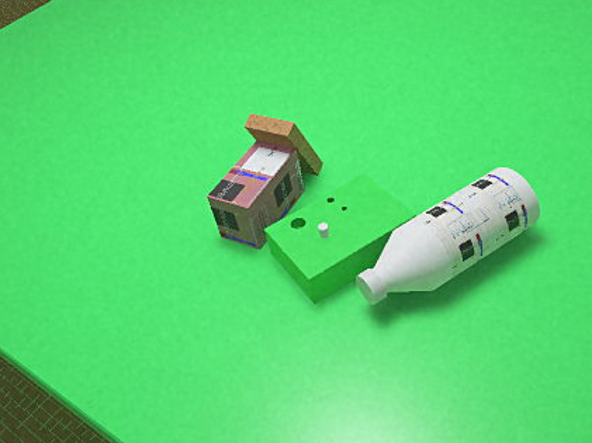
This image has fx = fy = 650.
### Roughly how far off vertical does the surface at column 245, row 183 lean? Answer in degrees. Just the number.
90

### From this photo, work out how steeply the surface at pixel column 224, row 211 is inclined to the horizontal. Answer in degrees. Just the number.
90

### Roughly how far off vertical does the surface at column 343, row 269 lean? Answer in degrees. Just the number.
1

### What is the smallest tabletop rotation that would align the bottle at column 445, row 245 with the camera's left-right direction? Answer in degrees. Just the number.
32

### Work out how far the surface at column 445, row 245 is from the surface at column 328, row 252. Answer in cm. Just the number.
11

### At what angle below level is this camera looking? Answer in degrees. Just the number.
44

